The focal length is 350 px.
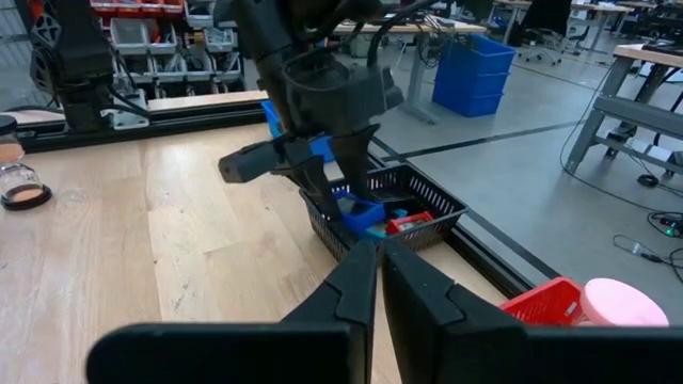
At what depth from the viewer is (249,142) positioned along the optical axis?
0.58 m

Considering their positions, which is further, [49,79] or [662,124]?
[662,124]

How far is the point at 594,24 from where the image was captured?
16.863ft

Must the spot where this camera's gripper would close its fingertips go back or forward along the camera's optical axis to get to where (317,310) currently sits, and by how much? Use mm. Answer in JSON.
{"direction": "back", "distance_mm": 47}

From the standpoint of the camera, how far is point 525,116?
320.3 cm

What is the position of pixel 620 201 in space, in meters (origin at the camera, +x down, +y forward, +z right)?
(0.051, 2.098, 1.700)

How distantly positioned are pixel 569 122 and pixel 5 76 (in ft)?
13.76

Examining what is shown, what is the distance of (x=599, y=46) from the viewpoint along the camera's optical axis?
5.14 meters

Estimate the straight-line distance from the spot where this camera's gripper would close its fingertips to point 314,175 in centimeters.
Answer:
20.4

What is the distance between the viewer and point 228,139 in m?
0.59

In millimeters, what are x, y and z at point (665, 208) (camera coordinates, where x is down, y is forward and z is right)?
(95, 2044, 1923)

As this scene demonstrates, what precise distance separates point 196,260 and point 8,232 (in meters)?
0.21

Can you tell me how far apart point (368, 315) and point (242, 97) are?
72.1cm

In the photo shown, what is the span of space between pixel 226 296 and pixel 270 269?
0.163ft

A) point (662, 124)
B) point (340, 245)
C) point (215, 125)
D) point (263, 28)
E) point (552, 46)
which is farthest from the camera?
point (552, 46)

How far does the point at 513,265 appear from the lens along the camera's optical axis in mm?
1583

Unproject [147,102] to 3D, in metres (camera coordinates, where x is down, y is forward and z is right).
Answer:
(-0.171, 0.656, -0.373)

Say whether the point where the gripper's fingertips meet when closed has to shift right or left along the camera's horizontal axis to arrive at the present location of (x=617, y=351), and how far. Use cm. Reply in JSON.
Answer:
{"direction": "right", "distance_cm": 1.7}

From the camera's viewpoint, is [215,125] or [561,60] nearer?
[215,125]

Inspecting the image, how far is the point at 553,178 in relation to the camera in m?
2.27

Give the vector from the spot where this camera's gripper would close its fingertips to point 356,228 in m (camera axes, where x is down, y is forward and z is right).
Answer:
(0.020, 0.258, 0.004)

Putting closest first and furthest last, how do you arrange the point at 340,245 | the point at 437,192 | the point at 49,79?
the point at 340,245 → the point at 437,192 → the point at 49,79

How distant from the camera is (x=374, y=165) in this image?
51.1 centimetres

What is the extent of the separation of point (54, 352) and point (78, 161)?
1.069ft

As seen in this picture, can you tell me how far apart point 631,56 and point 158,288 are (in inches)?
94.52

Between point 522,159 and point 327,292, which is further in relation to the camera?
point 522,159

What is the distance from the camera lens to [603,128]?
2.41 meters
